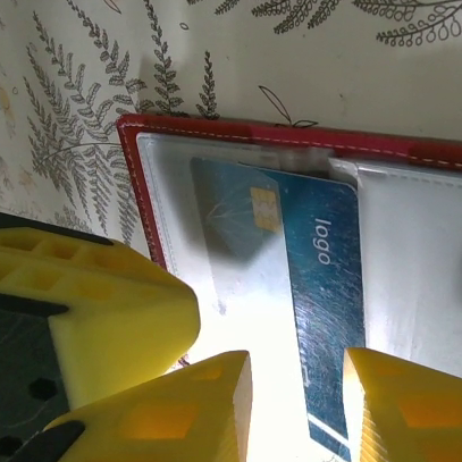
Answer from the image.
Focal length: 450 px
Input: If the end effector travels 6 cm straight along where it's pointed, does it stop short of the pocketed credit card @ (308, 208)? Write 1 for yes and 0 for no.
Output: 0
